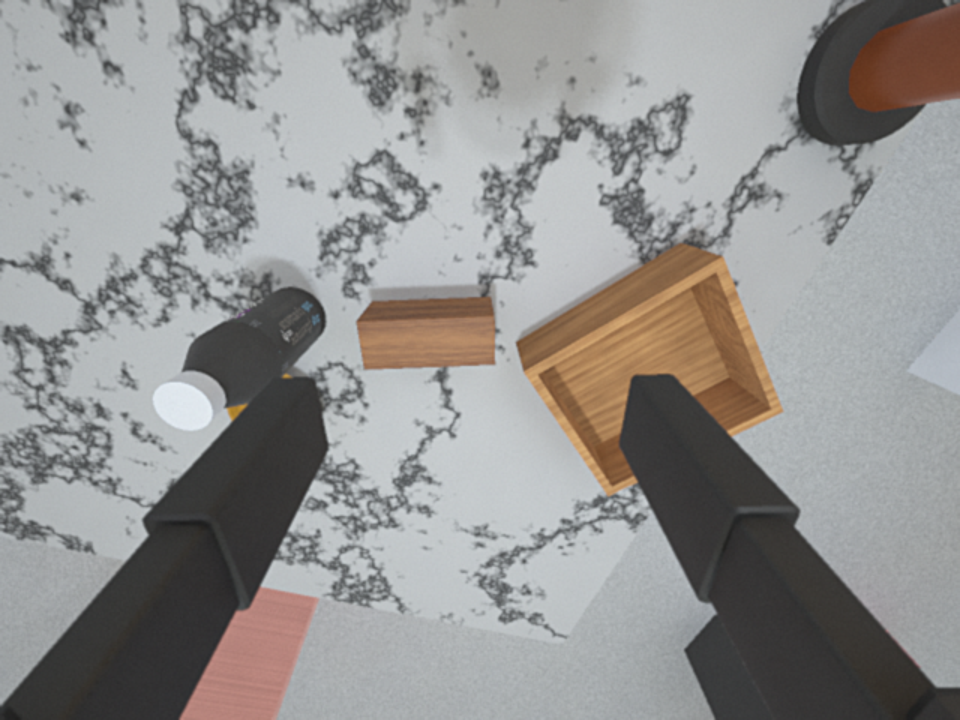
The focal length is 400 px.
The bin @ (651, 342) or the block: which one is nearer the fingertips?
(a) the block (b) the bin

(a)

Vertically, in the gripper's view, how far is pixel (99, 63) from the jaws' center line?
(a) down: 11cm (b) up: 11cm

(b)

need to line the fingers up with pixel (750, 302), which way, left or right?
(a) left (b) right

(b)

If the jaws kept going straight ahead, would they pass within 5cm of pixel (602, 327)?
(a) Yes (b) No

(b)

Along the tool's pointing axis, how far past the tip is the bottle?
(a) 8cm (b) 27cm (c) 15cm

(c)

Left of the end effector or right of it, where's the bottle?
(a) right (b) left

(b)

